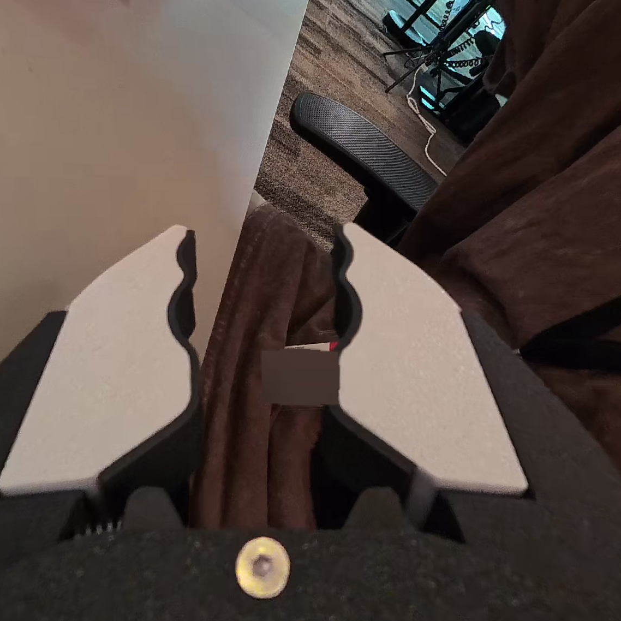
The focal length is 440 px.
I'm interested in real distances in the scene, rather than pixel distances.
The direct distance between point (552, 519) and point (197, 308) works out to 20cm.
The distance from the camera to point (197, 308) is 23cm.
Comparing point (607, 13) with point (552, 519), the object at greater depth is point (607, 13).
A straight line from point (54, 165) to point (121, 311) would be 18cm long.
By my estimate, point (10, 475) is 6cm from the camera.
Point (121, 311) sits 9cm from the camera.
The camera is separated from point (54, 165) by 22cm.
